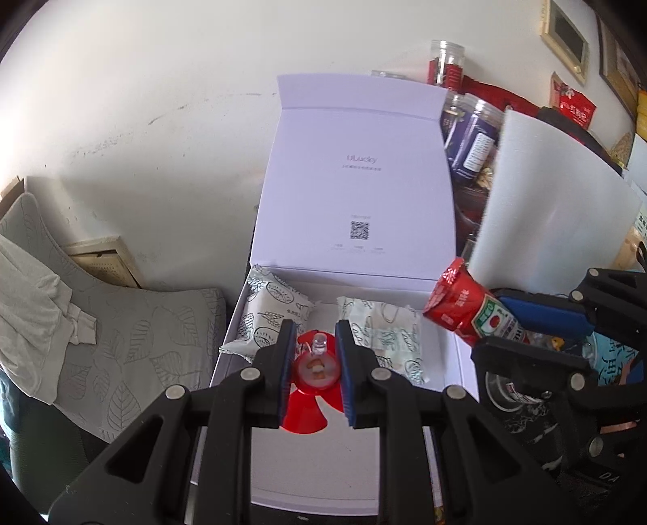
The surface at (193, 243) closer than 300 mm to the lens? no
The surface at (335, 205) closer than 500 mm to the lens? yes
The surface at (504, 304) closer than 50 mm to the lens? no
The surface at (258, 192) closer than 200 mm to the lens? no
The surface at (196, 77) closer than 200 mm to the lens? no
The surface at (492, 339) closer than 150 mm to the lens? yes
